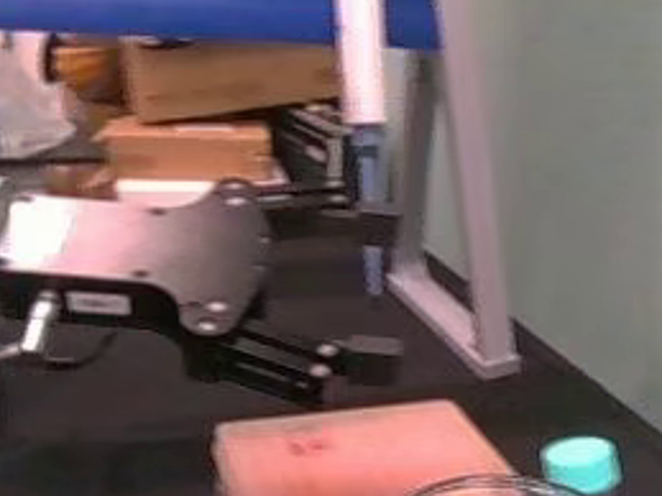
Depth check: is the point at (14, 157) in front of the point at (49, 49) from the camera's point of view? Yes
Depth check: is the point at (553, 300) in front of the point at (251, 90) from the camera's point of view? Yes
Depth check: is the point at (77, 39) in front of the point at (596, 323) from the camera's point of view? No
